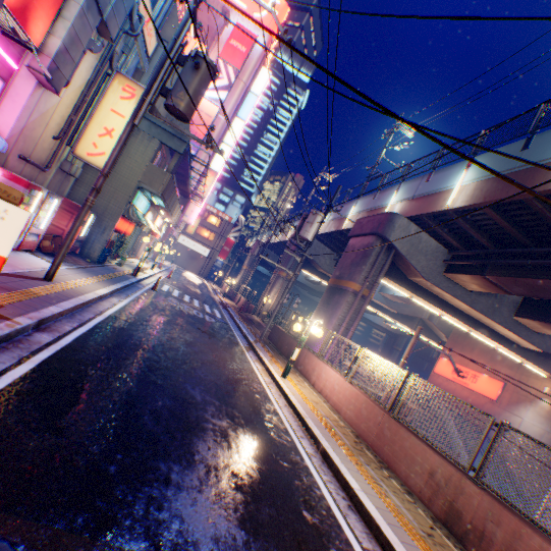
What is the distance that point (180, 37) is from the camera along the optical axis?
871 cm

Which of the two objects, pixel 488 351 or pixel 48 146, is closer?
pixel 48 146

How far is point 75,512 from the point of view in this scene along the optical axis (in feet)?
9.06

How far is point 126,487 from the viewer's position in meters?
3.35

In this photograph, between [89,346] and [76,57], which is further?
[76,57]

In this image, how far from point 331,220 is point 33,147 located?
21.8m

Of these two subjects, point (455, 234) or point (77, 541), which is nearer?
point (77, 541)

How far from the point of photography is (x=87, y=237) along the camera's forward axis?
14.8m

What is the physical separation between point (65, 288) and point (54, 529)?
23.5 ft

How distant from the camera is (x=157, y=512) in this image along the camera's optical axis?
3.24 m

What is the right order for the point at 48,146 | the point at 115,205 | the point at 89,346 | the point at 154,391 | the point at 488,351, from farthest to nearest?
the point at 488,351 → the point at 115,205 → the point at 48,146 → the point at 89,346 → the point at 154,391

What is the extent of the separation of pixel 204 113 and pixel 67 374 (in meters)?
36.4

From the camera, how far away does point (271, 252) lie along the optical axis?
173 ft

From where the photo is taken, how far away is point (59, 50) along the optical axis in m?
7.93

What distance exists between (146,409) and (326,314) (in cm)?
1424

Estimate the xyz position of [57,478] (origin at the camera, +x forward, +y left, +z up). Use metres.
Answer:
(3.00, 2.13, -1.98)

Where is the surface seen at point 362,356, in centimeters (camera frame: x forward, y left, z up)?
(1100, -286, -275)

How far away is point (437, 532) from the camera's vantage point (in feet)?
18.9

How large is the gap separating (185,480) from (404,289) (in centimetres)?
1776

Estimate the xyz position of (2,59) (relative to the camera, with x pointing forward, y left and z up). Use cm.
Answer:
(772, 662, 521)

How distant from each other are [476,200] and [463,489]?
10977 millimetres

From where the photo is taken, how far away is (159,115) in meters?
8.81

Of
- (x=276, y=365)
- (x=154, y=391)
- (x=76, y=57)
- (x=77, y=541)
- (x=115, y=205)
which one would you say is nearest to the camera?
(x=77, y=541)
